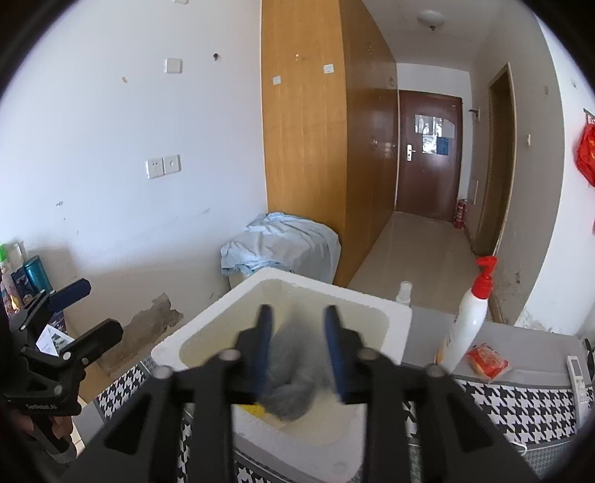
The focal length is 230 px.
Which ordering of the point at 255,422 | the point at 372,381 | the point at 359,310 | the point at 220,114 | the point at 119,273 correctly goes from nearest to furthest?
the point at 372,381
the point at 255,422
the point at 359,310
the point at 119,273
the point at 220,114

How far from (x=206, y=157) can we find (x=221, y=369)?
1.232 metres

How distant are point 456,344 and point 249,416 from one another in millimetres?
275

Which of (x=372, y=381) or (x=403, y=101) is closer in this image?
(x=372, y=381)

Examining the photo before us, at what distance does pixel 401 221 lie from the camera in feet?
10.131

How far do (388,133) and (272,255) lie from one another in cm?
209.9

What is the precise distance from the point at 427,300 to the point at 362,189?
0.987m

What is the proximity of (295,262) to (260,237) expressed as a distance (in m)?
0.343

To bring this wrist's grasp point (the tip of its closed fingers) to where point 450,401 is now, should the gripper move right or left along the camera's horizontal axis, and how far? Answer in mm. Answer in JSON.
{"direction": "right", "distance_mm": 49}

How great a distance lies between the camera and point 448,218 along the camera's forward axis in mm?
3074

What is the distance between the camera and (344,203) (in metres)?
1.328

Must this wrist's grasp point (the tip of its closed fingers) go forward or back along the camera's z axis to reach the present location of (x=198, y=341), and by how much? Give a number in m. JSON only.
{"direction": "forward", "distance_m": 0.050}

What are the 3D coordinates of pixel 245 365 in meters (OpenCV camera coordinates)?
(-0.019, 0.041, 0.074)

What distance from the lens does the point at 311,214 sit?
4.844 ft

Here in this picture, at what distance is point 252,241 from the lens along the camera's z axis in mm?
1312

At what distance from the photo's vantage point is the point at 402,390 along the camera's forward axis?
60 millimetres

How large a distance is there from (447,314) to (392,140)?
273.8 cm

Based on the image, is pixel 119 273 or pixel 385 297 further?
pixel 385 297

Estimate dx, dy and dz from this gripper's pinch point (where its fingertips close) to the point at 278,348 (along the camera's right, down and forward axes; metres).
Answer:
(-0.026, 0.085, 0.142)

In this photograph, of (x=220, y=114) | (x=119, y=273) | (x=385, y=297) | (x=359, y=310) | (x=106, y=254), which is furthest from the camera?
(x=385, y=297)

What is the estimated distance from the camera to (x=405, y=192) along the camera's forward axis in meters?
3.298

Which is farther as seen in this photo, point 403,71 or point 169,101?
point 403,71

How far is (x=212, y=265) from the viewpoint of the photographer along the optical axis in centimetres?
129.2

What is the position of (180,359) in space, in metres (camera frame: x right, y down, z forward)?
(-0.094, 0.085, 0.149)

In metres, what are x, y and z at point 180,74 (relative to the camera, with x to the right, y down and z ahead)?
(-0.576, -0.879, 0.746)

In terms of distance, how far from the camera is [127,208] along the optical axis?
30.30 inches

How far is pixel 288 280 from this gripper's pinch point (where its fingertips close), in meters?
0.123
